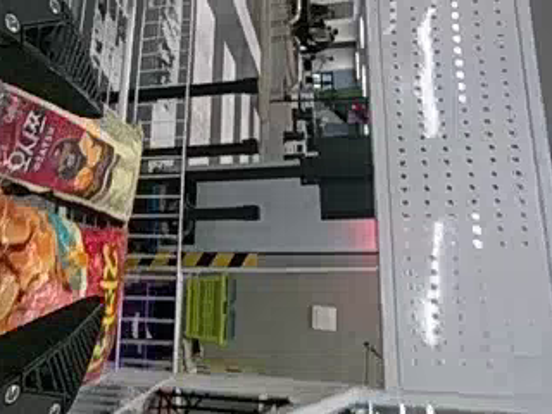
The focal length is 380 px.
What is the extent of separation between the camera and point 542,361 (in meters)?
0.408

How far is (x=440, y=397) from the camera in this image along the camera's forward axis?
409mm

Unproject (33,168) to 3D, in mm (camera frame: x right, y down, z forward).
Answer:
(-206, -33, 303)

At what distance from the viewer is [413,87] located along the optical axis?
1.597 ft

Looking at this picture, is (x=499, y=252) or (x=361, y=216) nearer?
(x=499, y=252)

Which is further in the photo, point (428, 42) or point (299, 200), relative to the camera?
point (299, 200)

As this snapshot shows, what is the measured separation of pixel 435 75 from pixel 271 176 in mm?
985

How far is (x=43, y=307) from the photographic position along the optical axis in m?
0.292

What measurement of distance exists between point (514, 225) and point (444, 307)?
0.123 m

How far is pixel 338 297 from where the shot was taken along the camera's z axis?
2051 millimetres

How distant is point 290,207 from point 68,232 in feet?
6.280

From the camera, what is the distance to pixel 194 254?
7.284ft

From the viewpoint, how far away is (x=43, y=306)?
0.292 metres

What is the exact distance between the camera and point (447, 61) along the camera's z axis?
48.8cm

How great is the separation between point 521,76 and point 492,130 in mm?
78

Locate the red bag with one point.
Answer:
[26, 263]

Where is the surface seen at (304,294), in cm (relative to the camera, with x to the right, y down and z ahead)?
(15.2, 48.1, 208.4)

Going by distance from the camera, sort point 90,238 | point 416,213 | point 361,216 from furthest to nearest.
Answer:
point 361,216
point 416,213
point 90,238

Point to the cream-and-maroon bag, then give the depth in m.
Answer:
(64, 159), 0.331 m
